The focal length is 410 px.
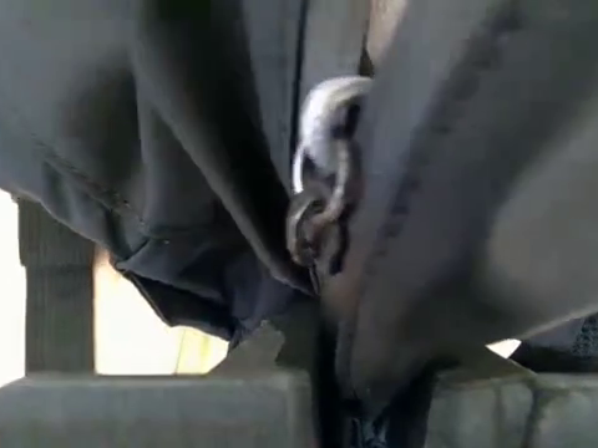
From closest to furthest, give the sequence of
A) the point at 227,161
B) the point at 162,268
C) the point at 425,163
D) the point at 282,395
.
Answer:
1. the point at 282,395
2. the point at 425,163
3. the point at 227,161
4. the point at 162,268

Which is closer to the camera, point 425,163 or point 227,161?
point 425,163

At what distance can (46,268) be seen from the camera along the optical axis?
6.73 inches

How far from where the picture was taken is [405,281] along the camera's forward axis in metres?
0.06

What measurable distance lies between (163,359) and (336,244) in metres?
0.14

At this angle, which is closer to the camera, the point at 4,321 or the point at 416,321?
the point at 416,321

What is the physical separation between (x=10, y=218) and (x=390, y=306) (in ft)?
0.59

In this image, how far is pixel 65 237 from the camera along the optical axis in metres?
0.17

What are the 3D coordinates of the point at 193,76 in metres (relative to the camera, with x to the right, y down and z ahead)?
(-0.022, -0.030, 0.083)

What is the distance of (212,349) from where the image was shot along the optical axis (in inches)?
7.10

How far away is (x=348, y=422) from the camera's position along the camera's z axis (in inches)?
2.79

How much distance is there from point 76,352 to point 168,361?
39 mm

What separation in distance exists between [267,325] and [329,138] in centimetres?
3.5

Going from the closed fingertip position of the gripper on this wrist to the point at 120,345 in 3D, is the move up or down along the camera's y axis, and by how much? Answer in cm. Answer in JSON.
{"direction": "down", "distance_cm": 3.5}

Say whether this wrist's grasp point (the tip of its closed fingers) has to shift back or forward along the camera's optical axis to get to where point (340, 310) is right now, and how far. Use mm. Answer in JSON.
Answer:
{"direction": "back", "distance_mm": 41}

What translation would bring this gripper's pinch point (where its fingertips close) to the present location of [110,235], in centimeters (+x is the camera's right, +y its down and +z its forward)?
(-6.6, -1.5, 0.5)

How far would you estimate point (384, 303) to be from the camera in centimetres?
6.4

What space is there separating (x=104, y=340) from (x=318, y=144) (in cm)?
15.4

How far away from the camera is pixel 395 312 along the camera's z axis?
0.07m

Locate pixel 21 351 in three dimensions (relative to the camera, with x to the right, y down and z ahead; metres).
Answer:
(-0.116, 0.053, 0.169)

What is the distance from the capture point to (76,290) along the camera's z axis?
0.569ft

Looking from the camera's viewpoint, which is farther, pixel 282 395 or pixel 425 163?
pixel 425 163

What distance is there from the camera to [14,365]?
0.17 metres

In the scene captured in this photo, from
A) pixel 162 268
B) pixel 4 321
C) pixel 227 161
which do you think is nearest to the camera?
pixel 227 161

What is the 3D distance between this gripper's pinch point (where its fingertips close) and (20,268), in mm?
148

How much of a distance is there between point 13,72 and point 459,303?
0.356ft

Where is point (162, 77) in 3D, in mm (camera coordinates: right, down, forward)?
(-28, -30, 83)
